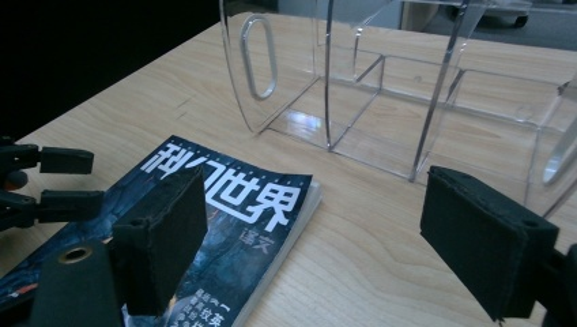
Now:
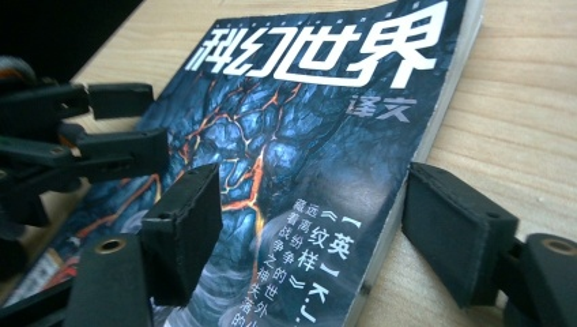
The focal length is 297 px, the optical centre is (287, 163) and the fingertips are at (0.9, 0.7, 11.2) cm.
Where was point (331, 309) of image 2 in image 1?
out of view
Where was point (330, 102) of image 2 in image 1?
[232, 228]
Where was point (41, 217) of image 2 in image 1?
out of view
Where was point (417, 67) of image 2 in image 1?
[279, 221]
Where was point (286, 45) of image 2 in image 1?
[216, 177]
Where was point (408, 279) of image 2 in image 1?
out of view
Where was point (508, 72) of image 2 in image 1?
[323, 234]
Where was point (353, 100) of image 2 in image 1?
[244, 231]
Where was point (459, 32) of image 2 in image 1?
[300, 209]
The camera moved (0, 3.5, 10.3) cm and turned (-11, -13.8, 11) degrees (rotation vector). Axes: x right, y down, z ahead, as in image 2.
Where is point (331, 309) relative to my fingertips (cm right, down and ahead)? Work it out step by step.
Same point in image 1: out of view, so can't triangulate
Depth ≈ 9.2 cm
Right of the camera = (x - centre x) × depth / focal length = (331 - 287) × 9.2 / 297 = 1.4 cm
Down from the camera = (y - centre y) × depth / focal length = (309 - 163) × 9.2 / 297 = 4.5 cm
Offset = (right, down, depth) - fingertips = (1.4, 4.5, 9.2) - (0.9, 0.7, 11.2) = (0.5, 3.8, -2.0) cm
Between the fingers? no
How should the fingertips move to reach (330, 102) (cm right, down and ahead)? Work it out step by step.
Same point in image 1: (232, 228)
Lens distortion: small
With the camera's turn undone = (232, 228) rotated by (11, 13.8, -11) degrees = (312, 172)
Parallax in y = 172 - 102 = 70 px
Pixels from centre = 172 - 163 = 9 px
Depth = (focal length × move down - pixels from centre × move ahead) / parallax = (297 × 3.5 - 9 × 10.3) / 70 = (1039.5 - 92.7) / 70 = 946.8 / 70 = 13.5 cm
Right of the camera = (x - centre x) × depth / focal length = (330 - 287) × 13.5 / 297 = 2.0 cm
Down from the camera = (y - centre y) × depth / focal length = (102 - 163) × 13.5 / 297 = -2.8 cm
Offset = (right, down, depth) - fingertips = (2.0, -2.8, 13.5) - (0.9, 0.7, 11.2) = (1.1, -3.5, 2.3) cm
Between the fingers? no
